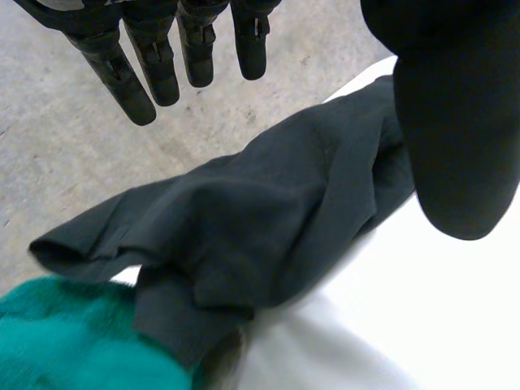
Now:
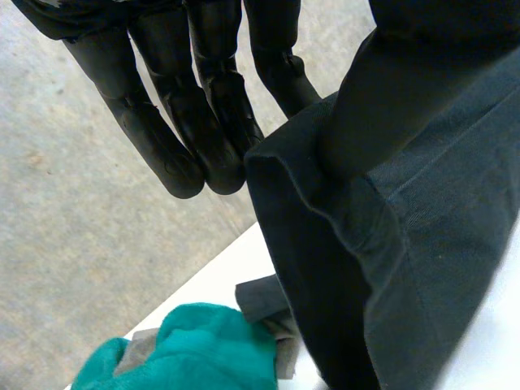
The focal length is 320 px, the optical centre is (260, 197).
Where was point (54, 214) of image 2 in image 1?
out of view
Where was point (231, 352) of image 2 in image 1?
[106, 369]
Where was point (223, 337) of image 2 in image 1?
[97, 340]
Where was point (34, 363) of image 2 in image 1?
out of view
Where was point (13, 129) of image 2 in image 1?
out of view
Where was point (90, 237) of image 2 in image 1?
out of view
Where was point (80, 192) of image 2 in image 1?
out of view
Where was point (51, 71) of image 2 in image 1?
out of view
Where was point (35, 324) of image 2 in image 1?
out of view
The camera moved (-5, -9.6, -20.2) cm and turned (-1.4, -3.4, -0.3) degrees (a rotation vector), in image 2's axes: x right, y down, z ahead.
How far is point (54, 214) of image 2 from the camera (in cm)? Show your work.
Same point in image 1: out of view, so can't triangulate
Depth ≈ 62.5 cm
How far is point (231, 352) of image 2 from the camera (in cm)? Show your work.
Same point in image 1: (106, 369)
Lens distortion: small
With the camera's turn undone = (106, 369) rotated by (1.4, 3.4, 0.3) degrees = (130, 354)
Parallax in x = 130 − 231 = -101 px
Pixels from centre = 130 − 260 = -130 px
Depth = (focal length × move right − pixels from centre × move ahead) / parallax = (320 × (-5) − (-130) × (-20.2)) / (-101) = (-1600 − 2626) / (-101) = -4226 / (-101) = 41.8 cm
